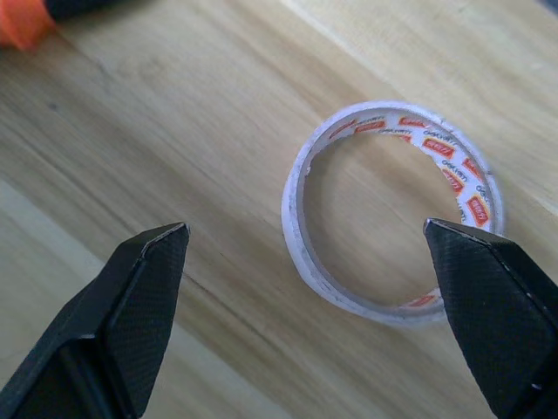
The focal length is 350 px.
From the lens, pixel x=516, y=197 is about 6 in away.
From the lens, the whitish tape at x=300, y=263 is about 5 in away.
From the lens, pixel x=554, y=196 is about 6 in away.
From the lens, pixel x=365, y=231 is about 6 in away.
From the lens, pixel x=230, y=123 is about 6 in away.
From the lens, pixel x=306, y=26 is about 7 in away.
